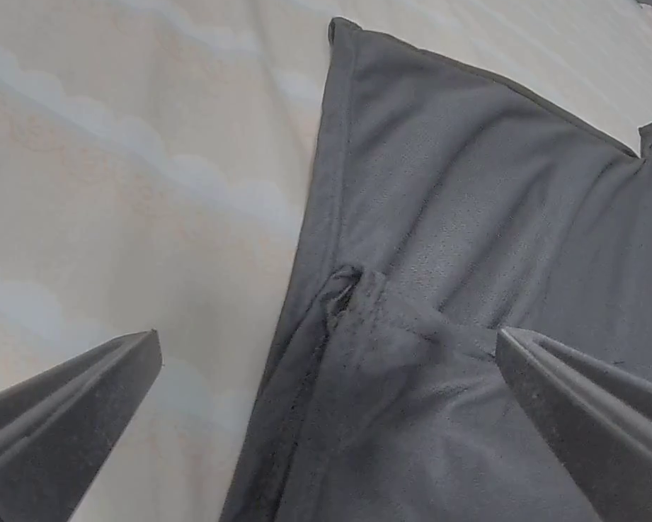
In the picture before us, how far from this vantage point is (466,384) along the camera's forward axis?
0.162m

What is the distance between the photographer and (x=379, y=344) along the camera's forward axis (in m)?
0.153

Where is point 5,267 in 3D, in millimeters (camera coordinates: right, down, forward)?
(-114, 9, 109)

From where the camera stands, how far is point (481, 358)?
0.168 metres

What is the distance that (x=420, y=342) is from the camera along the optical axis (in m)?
0.160

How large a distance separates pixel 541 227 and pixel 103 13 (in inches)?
11.09

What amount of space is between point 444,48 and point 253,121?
17.5 centimetres

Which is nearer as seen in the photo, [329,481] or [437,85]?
[329,481]

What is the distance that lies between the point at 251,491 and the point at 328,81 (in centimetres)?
18.7

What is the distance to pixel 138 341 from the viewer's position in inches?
3.70

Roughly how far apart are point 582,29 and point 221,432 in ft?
2.144

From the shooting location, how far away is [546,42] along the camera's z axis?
0.329m

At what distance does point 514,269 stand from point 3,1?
31.4cm

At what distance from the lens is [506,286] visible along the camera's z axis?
0.614ft

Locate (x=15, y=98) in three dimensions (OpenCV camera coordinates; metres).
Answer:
(-0.137, -0.061, 0.119)

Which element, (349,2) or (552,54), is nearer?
(349,2)

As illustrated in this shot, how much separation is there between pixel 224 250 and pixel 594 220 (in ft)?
0.874

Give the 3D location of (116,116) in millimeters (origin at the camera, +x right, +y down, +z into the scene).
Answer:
(-92, -58, 137)

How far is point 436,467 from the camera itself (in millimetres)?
147

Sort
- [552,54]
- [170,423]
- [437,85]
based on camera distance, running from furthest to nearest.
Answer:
[552,54], [437,85], [170,423]

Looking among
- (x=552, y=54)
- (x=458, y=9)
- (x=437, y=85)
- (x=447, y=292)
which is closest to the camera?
(x=447, y=292)

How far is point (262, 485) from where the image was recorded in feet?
0.391

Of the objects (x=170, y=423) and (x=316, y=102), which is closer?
(x=170, y=423)
